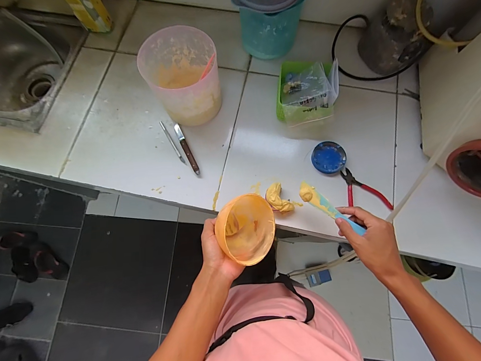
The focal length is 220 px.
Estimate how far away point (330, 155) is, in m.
0.535
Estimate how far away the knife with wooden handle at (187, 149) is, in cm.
56.0
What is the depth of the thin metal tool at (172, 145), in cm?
56.9
